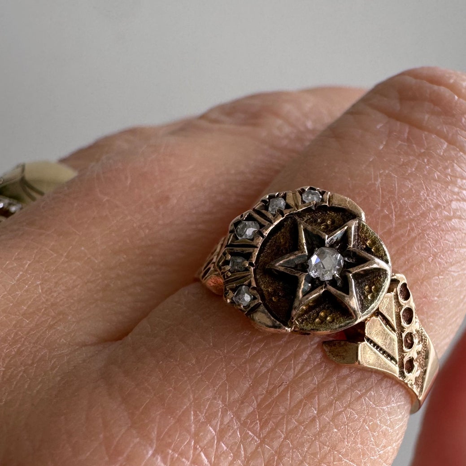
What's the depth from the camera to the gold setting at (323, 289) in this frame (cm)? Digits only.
7.2
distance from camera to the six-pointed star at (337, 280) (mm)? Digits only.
72
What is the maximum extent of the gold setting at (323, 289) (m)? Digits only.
0.020
